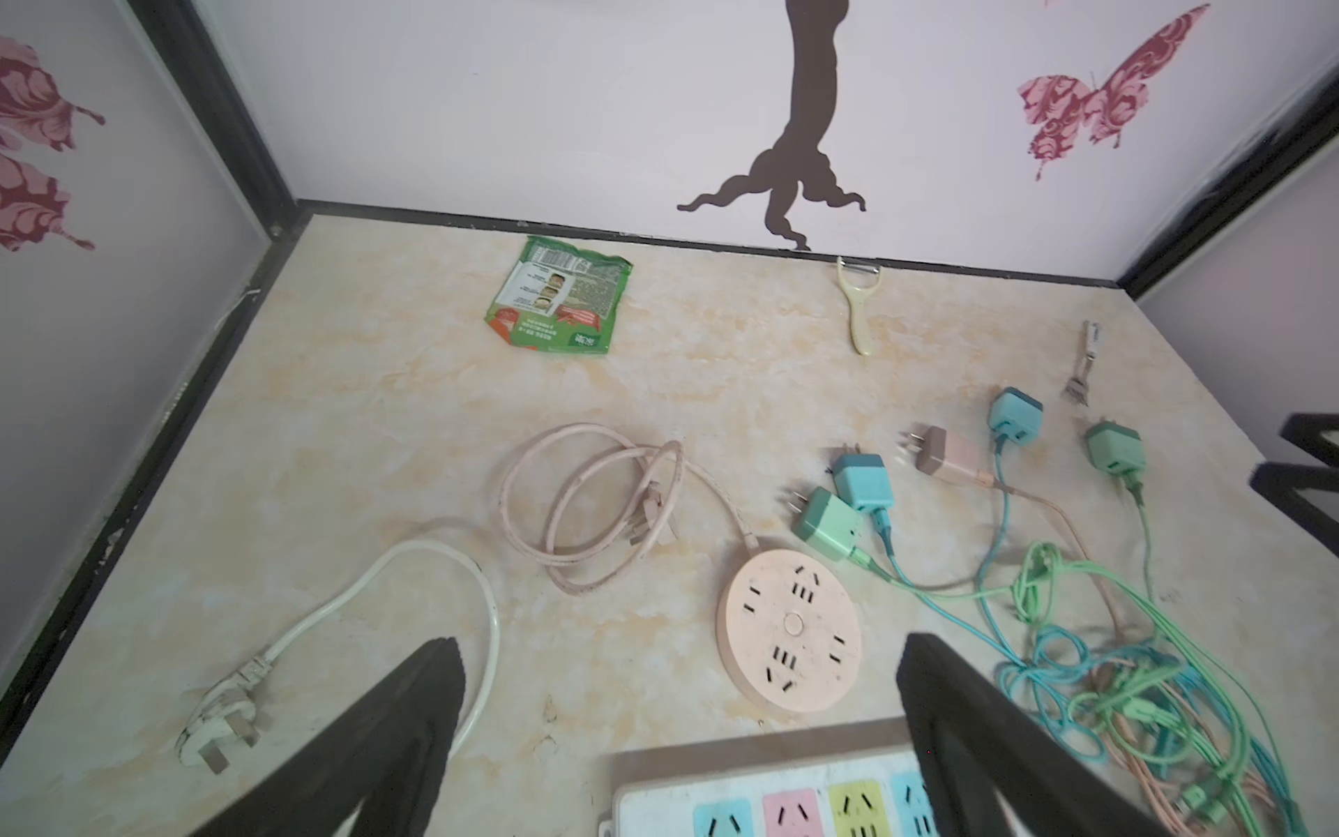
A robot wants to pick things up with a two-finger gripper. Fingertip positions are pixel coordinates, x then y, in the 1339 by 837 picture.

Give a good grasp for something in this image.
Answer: [[809, 489], [863, 582]]

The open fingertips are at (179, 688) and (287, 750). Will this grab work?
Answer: Yes

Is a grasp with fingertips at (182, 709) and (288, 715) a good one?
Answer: Yes

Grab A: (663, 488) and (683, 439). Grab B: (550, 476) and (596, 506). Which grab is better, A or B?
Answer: B

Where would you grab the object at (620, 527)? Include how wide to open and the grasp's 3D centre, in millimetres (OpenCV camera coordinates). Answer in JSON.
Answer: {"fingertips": [[604, 479], [696, 498]], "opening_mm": 71, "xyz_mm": [-20, 64, 354]}

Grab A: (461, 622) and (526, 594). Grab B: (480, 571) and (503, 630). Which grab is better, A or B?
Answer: A

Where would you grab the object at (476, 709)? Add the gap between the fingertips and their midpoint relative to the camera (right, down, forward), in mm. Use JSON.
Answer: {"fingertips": [[476, 623], [515, 605]], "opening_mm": 27, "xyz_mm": [-125, 140, 322]}

